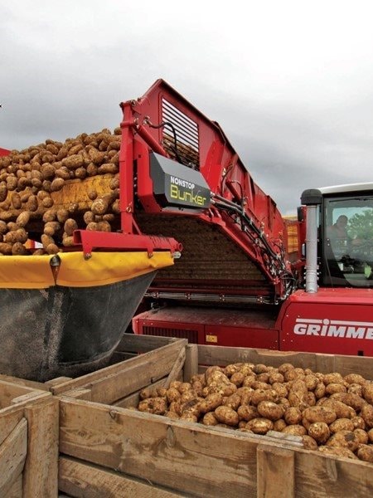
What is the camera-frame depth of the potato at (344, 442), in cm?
199.3
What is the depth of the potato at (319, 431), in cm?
207.8
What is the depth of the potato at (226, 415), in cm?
230.7
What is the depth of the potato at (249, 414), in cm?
233.2
